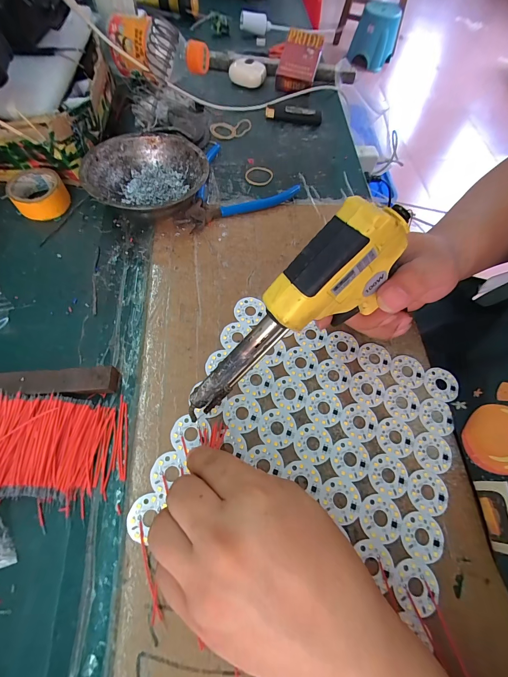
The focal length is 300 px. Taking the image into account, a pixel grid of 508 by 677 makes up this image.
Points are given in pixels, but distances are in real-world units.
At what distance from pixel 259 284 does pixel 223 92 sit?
0.362m

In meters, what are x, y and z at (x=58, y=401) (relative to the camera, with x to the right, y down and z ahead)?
(-0.150, 0.049, 0.227)

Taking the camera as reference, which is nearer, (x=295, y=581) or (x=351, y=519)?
(x=295, y=581)

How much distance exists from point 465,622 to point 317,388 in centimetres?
17.6

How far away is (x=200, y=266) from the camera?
0.999 ft

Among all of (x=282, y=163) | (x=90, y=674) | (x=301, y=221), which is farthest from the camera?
(x=282, y=163)

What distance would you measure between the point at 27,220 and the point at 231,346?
27.1cm

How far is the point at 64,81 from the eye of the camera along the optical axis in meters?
0.326

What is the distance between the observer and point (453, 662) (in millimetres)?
182

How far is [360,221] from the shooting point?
0.506 feet

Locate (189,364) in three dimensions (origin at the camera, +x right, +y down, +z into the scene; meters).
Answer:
(-0.057, 0.023, 0.258)

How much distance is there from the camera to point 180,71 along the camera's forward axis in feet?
1.315

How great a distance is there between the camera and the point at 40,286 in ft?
0.946

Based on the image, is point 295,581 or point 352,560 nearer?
point 295,581

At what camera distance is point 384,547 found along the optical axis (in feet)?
0.682

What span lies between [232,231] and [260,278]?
7.2 cm

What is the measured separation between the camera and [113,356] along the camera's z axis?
263 mm

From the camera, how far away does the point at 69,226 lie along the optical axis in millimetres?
324

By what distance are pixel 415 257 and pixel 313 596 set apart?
0.681 ft

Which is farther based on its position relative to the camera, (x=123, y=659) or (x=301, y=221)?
(x=301, y=221)

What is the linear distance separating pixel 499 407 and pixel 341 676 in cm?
20.1

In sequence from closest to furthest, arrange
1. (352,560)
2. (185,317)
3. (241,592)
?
(241,592) → (352,560) → (185,317)

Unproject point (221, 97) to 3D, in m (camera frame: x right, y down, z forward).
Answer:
(-0.049, -0.365, 0.448)
